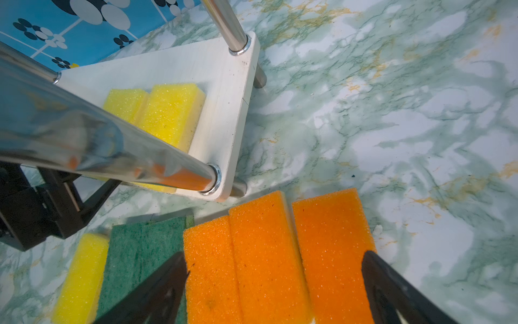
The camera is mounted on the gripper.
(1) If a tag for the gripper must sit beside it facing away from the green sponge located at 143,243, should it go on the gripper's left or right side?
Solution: right
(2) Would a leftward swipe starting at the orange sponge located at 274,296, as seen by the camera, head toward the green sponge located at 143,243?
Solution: yes
